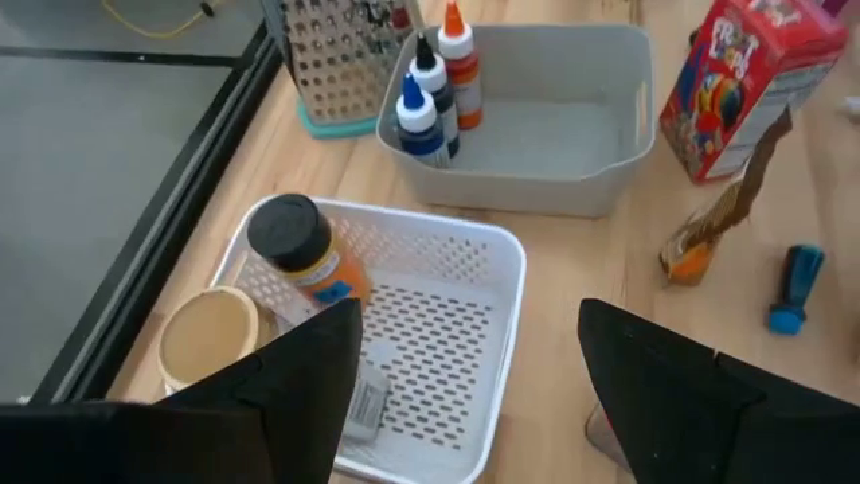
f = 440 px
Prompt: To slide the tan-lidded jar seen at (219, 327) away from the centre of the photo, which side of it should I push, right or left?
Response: Right

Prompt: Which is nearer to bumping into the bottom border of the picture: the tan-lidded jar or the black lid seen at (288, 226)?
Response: The tan-lidded jar

